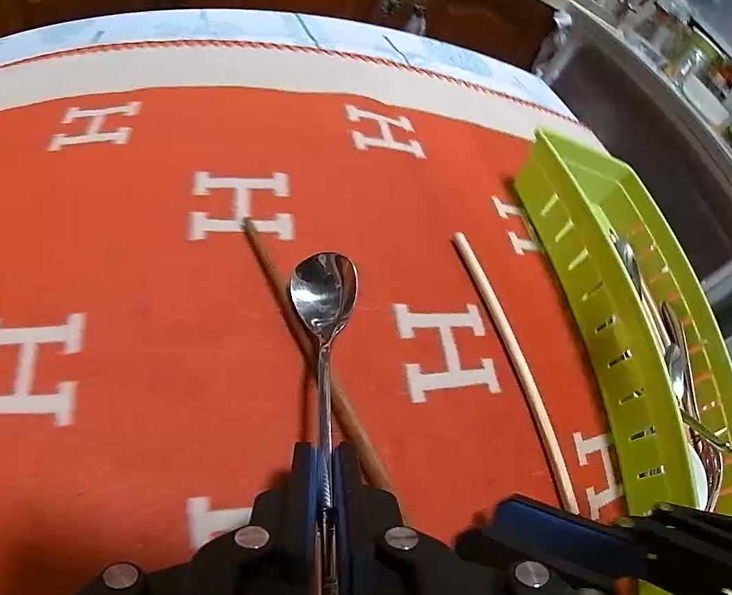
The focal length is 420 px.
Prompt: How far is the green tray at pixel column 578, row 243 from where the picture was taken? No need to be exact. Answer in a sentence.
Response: From the lens, the green tray at pixel column 578, row 243 is about 22 cm away.

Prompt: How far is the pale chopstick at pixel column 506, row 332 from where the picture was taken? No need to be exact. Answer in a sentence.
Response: From the lens, the pale chopstick at pixel column 506, row 332 is about 19 cm away.

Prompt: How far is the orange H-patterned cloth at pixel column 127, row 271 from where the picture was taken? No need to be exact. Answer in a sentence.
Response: From the lens, the orange H-patterned cloth at pixel column 127, row 271 is about 15 cm away.

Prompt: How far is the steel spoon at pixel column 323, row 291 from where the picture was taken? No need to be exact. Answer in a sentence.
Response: From the lens, the steel spoon at pixel column 323, row 291 is about 16 cm away.

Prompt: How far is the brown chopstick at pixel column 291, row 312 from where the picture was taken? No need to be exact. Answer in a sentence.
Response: From the lens, the brown chopstick at pixel column 291, row 312 is about 16 cm away.

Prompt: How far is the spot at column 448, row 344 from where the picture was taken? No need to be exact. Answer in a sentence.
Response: From the lens, the spot at column 448, row 344 is about 18 cm away.

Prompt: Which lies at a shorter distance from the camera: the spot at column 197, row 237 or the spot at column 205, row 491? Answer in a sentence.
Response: Of the spot at column 197, row 237 and the spot at column 205, row 491, the one in front from the camera's view is the spot at column 205, row 491.

